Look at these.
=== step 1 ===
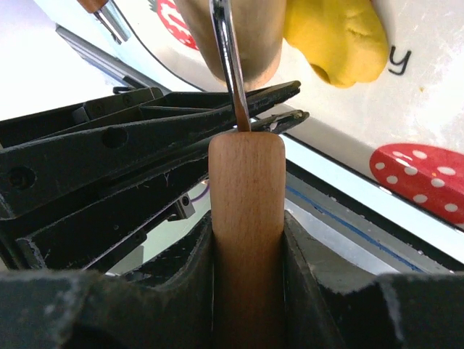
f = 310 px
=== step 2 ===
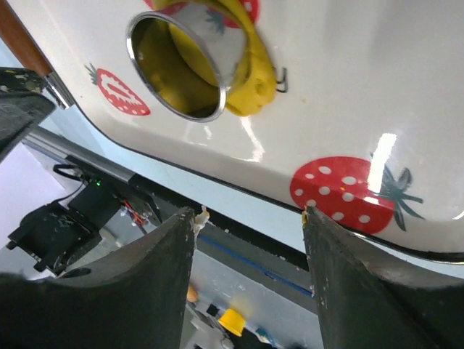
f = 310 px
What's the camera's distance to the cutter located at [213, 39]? 5.6 in
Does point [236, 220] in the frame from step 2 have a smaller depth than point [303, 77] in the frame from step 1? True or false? false
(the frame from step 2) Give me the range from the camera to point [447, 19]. 4.2 in
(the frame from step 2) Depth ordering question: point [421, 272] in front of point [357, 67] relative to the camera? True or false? true
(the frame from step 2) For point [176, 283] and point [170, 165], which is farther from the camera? point [170, 165]
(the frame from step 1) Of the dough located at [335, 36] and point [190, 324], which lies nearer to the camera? point [190, 324]
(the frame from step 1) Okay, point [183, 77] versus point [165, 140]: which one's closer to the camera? point [165, 140]
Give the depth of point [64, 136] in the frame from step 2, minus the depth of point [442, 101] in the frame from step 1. 14.0 in
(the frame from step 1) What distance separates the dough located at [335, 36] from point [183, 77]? 7.8 in
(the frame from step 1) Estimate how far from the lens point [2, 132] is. 5.2 in
